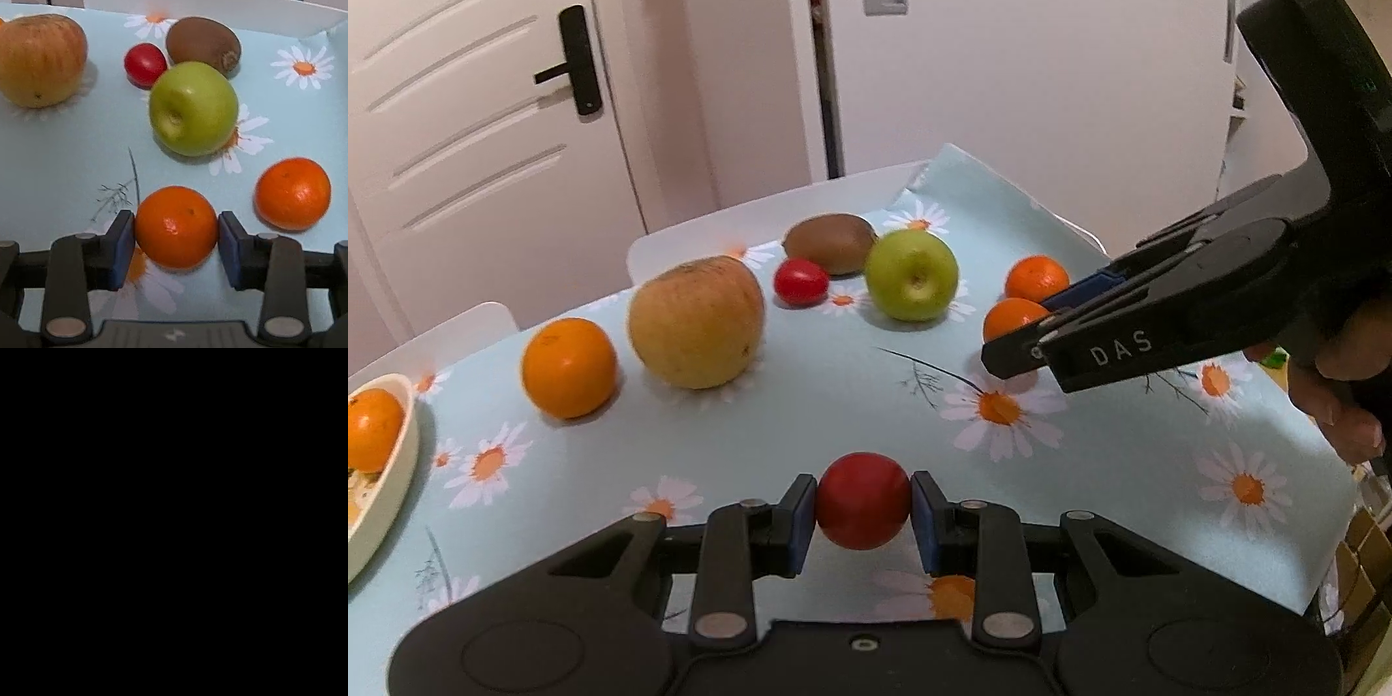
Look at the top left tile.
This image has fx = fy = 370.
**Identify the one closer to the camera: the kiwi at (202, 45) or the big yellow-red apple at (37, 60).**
big yellow-red apple

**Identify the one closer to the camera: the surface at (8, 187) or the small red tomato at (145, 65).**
surface at (8, 187)

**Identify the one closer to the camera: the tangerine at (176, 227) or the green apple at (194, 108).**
tangerine

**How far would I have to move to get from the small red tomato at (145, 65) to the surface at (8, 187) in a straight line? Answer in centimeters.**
12

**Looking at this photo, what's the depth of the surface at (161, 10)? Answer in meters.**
0.32

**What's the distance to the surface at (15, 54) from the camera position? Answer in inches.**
8

